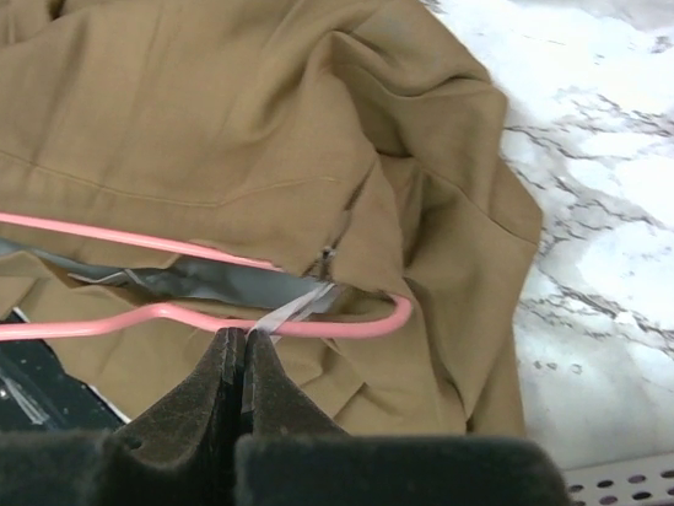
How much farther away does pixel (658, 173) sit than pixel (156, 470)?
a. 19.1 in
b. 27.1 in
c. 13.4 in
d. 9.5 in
d
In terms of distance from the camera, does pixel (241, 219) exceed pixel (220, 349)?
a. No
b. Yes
b
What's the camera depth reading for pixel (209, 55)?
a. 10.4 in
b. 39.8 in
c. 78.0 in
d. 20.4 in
a
